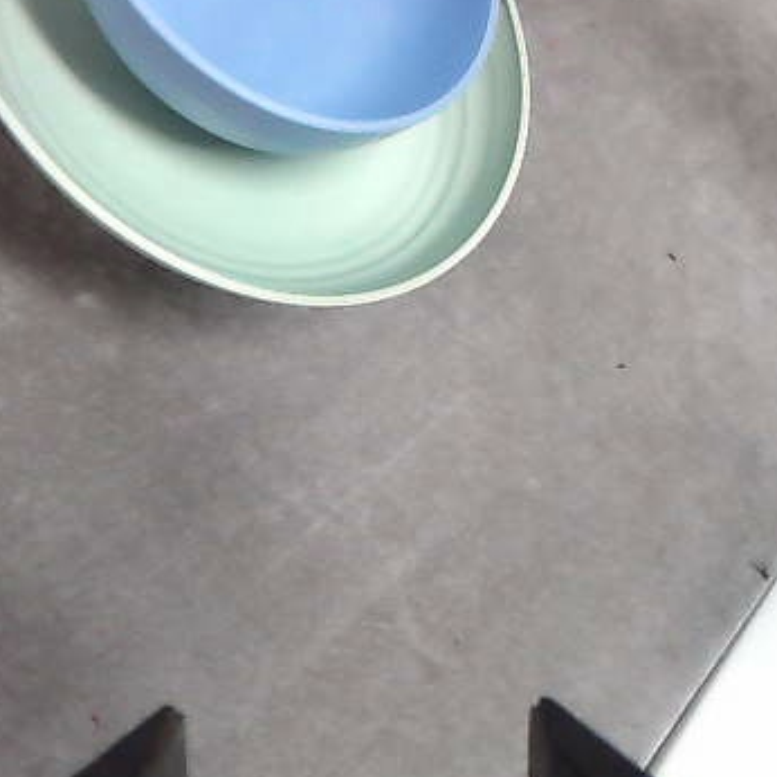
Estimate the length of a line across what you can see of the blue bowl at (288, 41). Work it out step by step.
Actual span ≈ 12.4 cm
Edge pixels: (117, 51), (486, 51)
Span in pixels = 486 - 117 = 369 px
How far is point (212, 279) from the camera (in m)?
0.319
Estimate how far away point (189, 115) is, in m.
0.336
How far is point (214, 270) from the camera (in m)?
0.343
